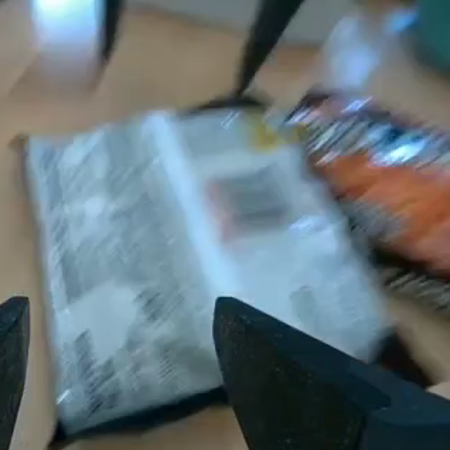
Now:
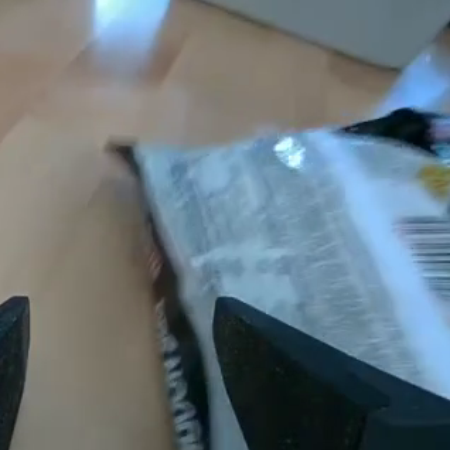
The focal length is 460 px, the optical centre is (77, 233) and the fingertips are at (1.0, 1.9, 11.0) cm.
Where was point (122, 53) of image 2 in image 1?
[62, 65]
